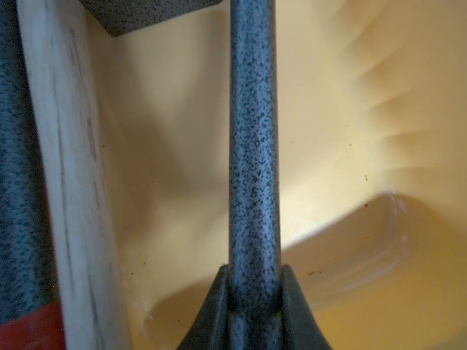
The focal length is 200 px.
1. In the left-right direction, how far is the wooden handle located at <51, 19> from the fingers?
A: 9 centimeters to the left B: 9 centimeters to the right
A
2. Would a 9 centimeters advance of the TCP along its approach vector fall short of the wooden handle located at <51, 19>?
A: No B: Yes
A
